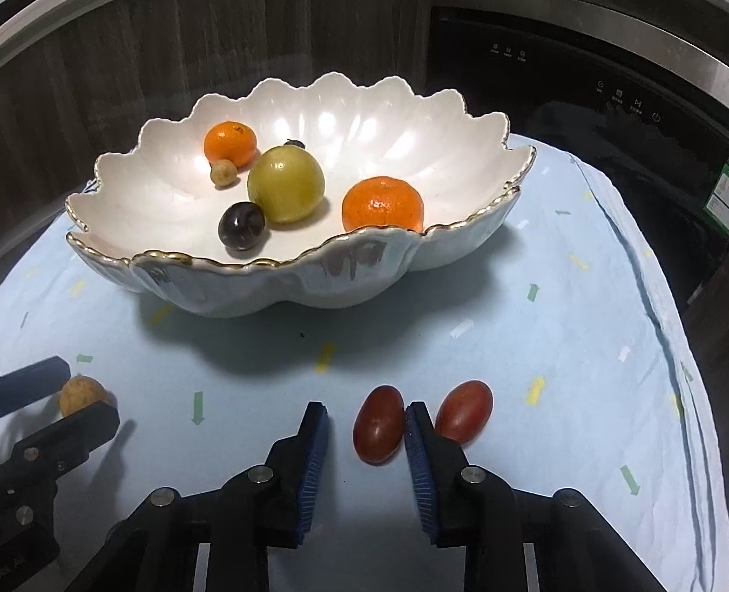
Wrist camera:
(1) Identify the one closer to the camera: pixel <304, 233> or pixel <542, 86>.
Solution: pixel <304, 233>
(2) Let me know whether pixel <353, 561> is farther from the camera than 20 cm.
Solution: no
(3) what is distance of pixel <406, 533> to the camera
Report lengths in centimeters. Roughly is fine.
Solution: 9 cm
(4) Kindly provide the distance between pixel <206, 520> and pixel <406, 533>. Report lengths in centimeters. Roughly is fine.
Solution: 7 cm
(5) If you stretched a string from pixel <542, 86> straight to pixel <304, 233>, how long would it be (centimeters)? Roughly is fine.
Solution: 42 cm
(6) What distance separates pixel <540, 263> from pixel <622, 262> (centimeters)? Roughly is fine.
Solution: 8 cm
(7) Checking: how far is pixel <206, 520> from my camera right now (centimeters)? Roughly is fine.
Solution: 6 cm
